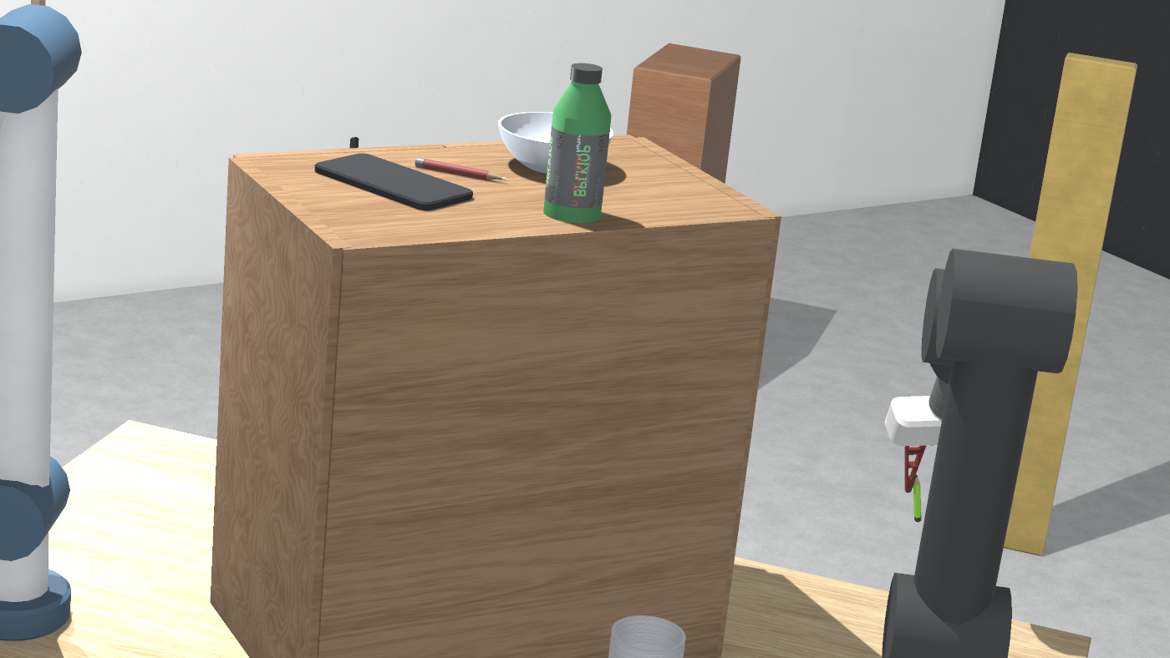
The pencil @ (917, 500) sits 2.60 metres from the camera.
The pen @ (456, 169) lies at a distance from the pencil @ (917, 500) of about 0.76 metres.
The bottle @ (578, 149) has a depth from the camera of 2.06 metres.
